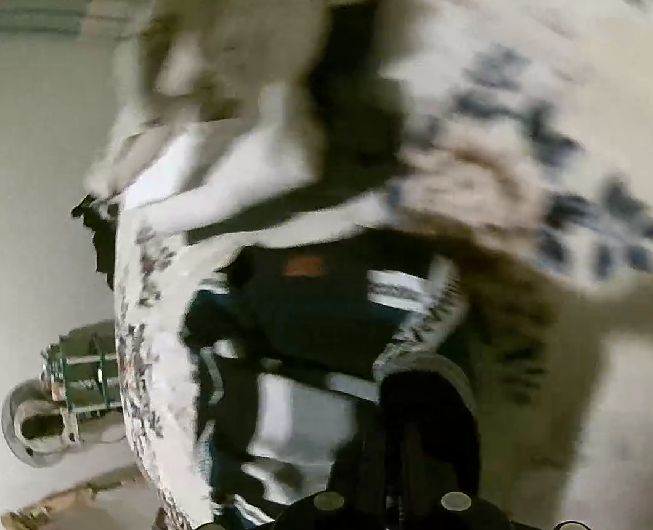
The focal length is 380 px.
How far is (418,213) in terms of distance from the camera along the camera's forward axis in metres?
0.244

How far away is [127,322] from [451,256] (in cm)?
80.0

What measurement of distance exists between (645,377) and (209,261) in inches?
17.61

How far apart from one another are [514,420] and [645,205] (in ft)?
0.477

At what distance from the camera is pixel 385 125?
263 mm

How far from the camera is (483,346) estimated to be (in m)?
0.209

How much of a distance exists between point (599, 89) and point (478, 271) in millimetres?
134

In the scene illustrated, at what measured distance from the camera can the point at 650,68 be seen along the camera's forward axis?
0.430 feet

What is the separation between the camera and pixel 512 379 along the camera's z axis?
195mm

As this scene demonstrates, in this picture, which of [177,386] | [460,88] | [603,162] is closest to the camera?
[603,162]

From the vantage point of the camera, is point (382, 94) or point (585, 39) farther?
point (382, 94)

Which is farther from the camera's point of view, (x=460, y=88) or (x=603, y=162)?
(x=460, y=88)

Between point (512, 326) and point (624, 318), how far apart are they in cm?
6.6

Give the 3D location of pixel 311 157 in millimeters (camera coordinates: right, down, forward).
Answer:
(-12, -74, 256)

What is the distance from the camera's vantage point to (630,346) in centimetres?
14.5

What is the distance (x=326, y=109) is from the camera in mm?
275

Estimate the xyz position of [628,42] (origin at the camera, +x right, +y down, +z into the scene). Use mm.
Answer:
(159, -139, 138)

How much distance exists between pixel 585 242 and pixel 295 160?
0.184 meters

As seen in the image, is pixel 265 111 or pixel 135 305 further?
pixel 135 305

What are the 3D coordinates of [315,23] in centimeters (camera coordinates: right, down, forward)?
(-1.7, -19.1, 25.7)

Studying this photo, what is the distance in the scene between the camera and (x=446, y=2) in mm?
228

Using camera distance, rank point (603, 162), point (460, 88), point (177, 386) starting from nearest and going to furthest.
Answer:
point (603, 162), point (460, 88), point (177, 386)

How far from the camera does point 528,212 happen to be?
0.190m
